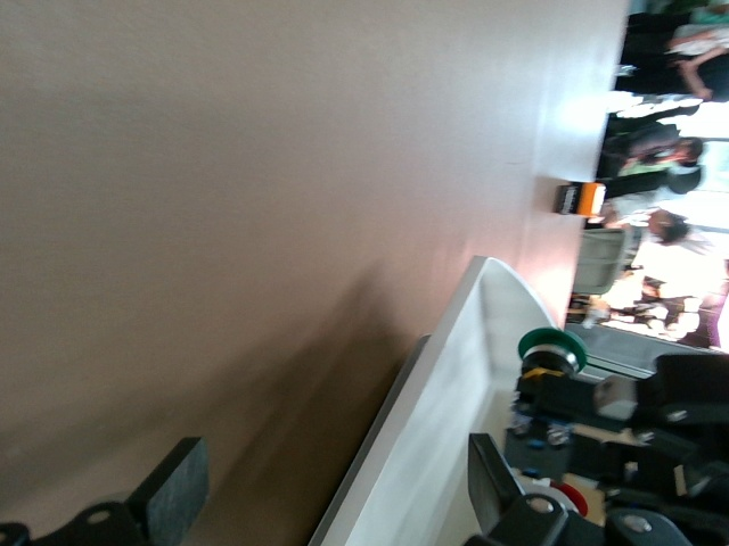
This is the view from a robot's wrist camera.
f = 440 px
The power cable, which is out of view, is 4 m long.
> Is the spot at (456, 388) at less than 50 cm from the camera? (yes/no)
yes
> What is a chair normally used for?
A chair is normally used for sitting on.
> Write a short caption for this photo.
A sideways view from a robot gripper shows a white bin of dark mechanical parts on a smooth surface, with people in the background.
> How much distance separates the camera from the spot at (22, 85)? Round it. Tell me briefly.
That's 14 cm.
> Can you estimate how far the spot at (22, 85) is from the spot at (244, 196)? Round it. Tell me briefly.
~10 cm
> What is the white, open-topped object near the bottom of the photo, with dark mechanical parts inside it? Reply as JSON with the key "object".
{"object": "bin"}
> How long would a straight line from the spot at (456, 388) to the spot at (305, 33) be? Round it. Tell me briefly.
My estimate is 27 cm.
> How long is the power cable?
The power cable is 4 m long.
